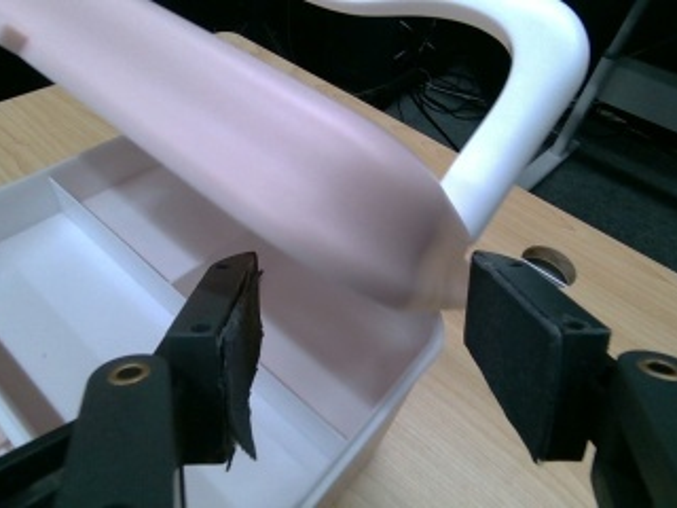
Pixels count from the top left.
Which object, the spot at (468, 58) or the spot at (631, 382), has more distance to the camera? The spot at (468, 58) is the farther one.
Of the spot at (648, 225) and the spot at (168, 439), which is a longer way from the camera? The spot at (648, 225) is farther.
How far into the scene is the spot at (204, 384), counting from the camera (inches)? Estimated at 2.8 in.
Need to know the nearer one: the spot at (601, 261) or the spot at (225, 305). The spot at (225, 305) is nearer.
Could you tell me how far apart the spot at (468, 58) and the spot at (225, 305) really are (inches)? Looks like 85.5 in.
